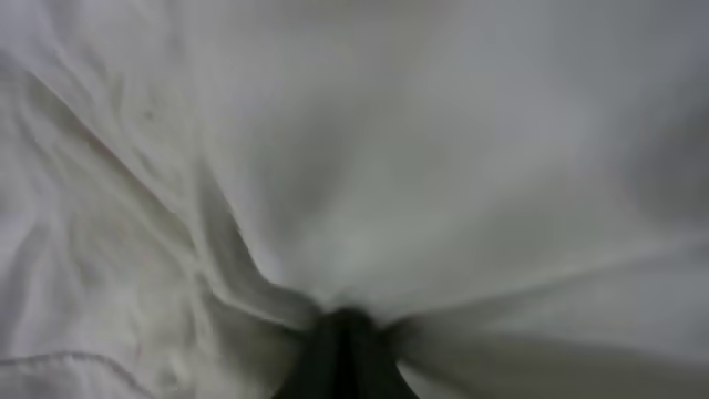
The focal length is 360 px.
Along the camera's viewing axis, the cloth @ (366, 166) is 0.099 m out.
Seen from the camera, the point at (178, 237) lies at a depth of 0.113 m.
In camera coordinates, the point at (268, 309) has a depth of 0.116 m.
